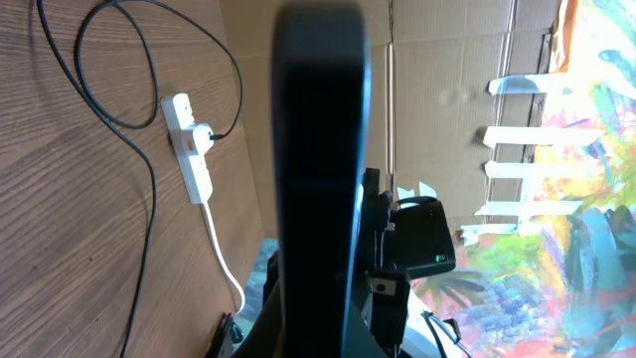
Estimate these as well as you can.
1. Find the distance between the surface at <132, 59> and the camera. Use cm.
approx. 48.0 cm
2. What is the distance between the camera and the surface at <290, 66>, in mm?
approx. 43 mm
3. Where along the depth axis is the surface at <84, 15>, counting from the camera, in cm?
approx. 39.4 cm
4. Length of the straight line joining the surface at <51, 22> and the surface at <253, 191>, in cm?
approx. 71.4 cm
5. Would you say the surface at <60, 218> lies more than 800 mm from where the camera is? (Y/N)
N
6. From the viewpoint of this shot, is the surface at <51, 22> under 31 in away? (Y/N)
Y
